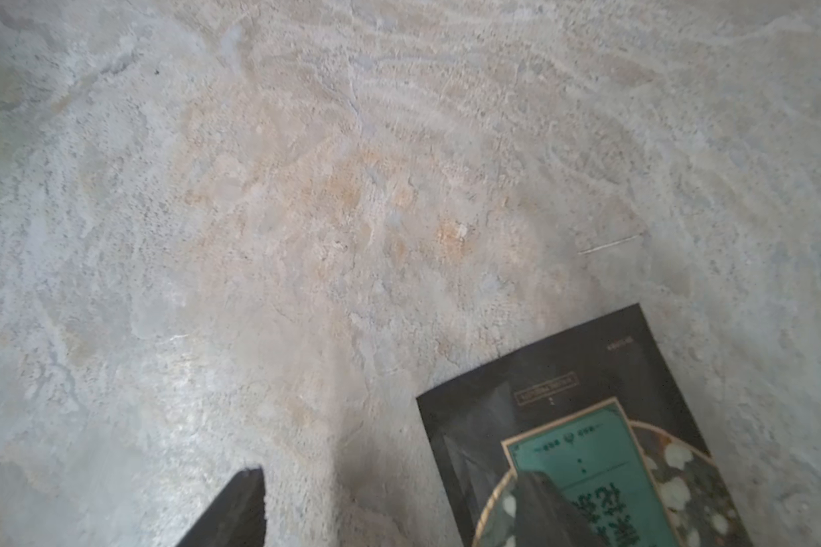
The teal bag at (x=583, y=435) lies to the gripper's right.
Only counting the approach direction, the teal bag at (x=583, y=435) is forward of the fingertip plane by 3 centimeters.
